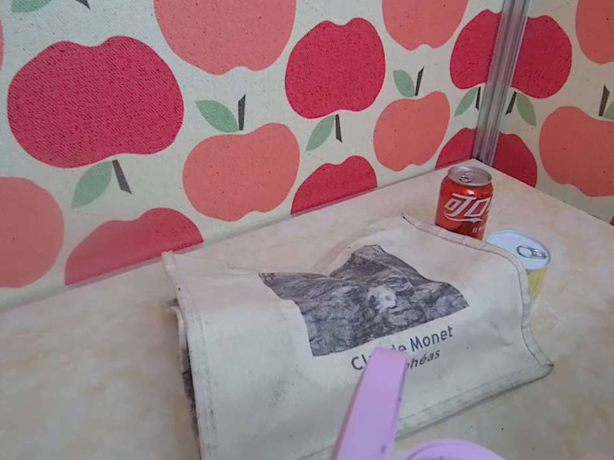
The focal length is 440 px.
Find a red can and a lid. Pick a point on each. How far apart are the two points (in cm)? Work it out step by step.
Red can: at (463, 203), depth ≈ 54.9 cm
Lid: at (539, 256), depth ≈ 52.4 cm
Difference in the image plane ≈ 10.2 cm
Depth difference = 54.9 - 52.4 = 2.5 cm
Total distance = √(difference in the image plane² + depth difference²) = √(10.2² + 2.5²) = 10.5 cm
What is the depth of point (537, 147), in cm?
86.0
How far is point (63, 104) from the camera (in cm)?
49.7
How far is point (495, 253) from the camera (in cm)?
49.4
